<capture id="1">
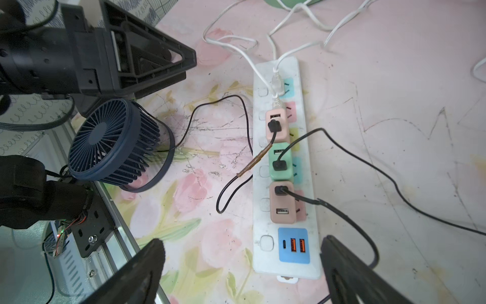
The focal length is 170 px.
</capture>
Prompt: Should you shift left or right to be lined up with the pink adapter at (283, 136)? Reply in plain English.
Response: It's right for the pink adapter at (283, 136).

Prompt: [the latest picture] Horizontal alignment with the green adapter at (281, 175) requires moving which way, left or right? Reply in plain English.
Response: That's right.

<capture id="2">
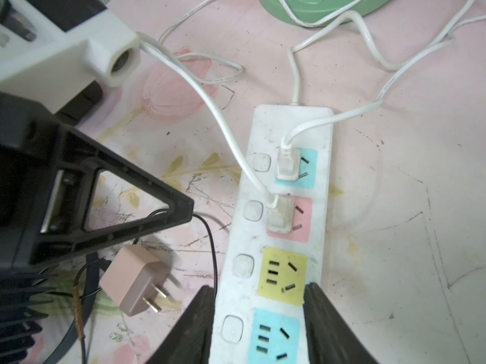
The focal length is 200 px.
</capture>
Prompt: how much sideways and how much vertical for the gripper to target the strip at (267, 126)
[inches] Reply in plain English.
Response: 0.4 inches to the right and 1.6 inches up to line up with the strip at (267, 126).

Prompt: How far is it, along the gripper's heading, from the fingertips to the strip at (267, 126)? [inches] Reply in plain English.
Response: The strip at (267, 126) is 5.5 inches ahead.

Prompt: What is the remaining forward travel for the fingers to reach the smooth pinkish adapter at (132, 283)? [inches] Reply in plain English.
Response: 2.4 inches in the pointing direction.

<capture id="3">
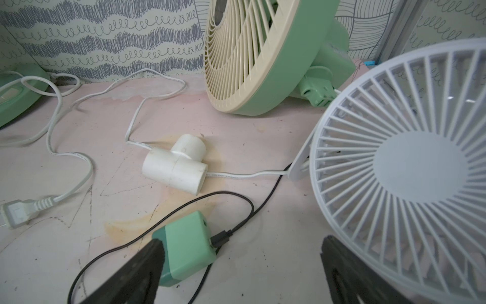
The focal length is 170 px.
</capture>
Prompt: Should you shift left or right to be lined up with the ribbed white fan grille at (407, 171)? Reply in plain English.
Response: Right for the ribbed white fan grille at (407, 171).

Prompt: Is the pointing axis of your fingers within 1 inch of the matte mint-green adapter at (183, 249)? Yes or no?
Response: No.

